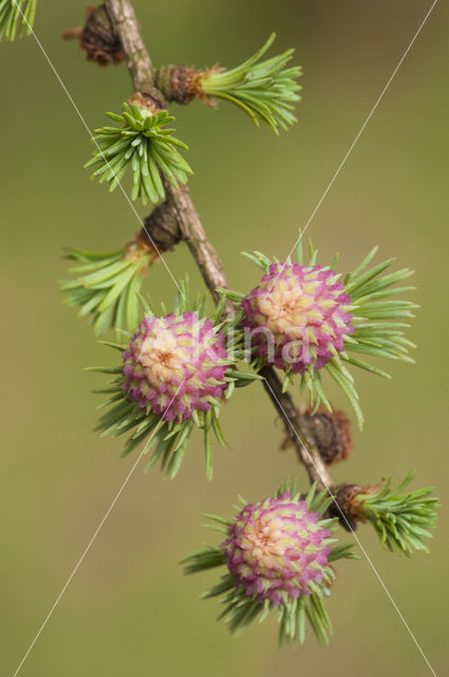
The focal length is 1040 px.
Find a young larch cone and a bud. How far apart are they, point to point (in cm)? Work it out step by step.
Young larch cone: at (277, 549), depth ≈ 11.6 cm
Bud: at (331, 434), depth ≈ 13.8 cm
Gap in the image plane ≈ 1.4 cm
Depth gap = 13.8 - 11.6 = 2.2 cm
Distance = √(gap in the image plane² + depth gap²) = √(1.4² + 2.2²) = 2.6 cm
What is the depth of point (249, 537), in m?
0.117
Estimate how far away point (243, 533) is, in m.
0.118
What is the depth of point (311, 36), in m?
0.200
